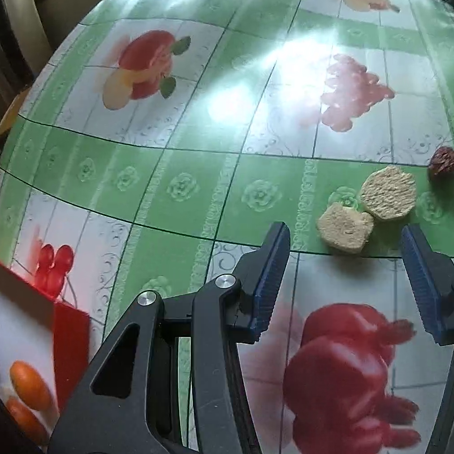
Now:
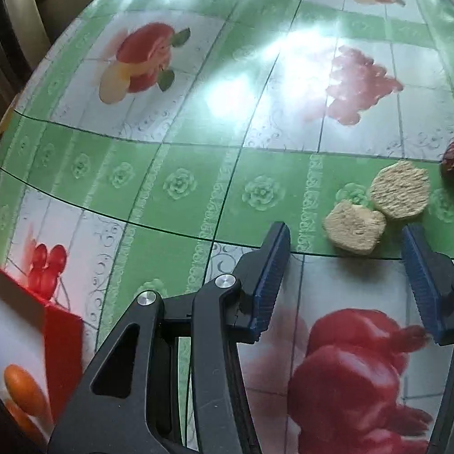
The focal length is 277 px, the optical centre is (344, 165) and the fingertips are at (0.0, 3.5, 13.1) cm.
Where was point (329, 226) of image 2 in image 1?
[321, 227]
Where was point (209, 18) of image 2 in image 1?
[209, 25]
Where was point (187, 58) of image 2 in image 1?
[188, 65]
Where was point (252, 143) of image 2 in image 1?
[251, 148]
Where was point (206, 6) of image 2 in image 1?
[206, 13]
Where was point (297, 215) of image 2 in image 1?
[293, 217]
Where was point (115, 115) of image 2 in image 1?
[119, 121]
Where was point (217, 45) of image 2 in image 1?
[216, 53]
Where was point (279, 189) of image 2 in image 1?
[276, 192]
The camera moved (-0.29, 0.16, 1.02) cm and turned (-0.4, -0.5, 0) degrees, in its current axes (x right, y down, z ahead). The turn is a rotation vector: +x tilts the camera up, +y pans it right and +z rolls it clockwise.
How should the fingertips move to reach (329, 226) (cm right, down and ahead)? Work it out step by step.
Same point in image 1: (321, 227)
Lens distortion: small
With the camera's turn undone = (321, 227) rotated by (0.4, 0.5, 0) degrees = (323, 225)
Shift in x = 323 − 329 = -6 px, too small to triangulate
Depth ≈ 12.0 cm
Right of the camera = (x − centre x) × depth / focal length = (329 − 344) × 12.0 / 277 = -0.6 cm
Down from the camera = (y − centre y) × depth / focal length = (226 − 165) × 12.0 / 277 = 2.6 cm
Offset = (right, down, depth) − fingertips = (-0.6, 2.6, 12.0) − (0.0, 3.5, 13.1) = (-0.6, -0.9, -1.1) cm
Would the fingertips close on that exact spot? yes
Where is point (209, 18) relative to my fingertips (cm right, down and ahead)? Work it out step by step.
Same point in image 1: (209, 25)
Lens distortion: too large to triangulate
Depth ≈ 21.1 cm
Right of the camera ≈ -12.6 cm
Down from the camera ≈ -13.8 cm
Offset = (right, down, depth) − fingertips = (-12.6, -13.8, 21.1) − (0.0, 3.5, 13.1) = (-12.6, -17.3, 8.0) cm
Would the fingertips close on that exact spot? no
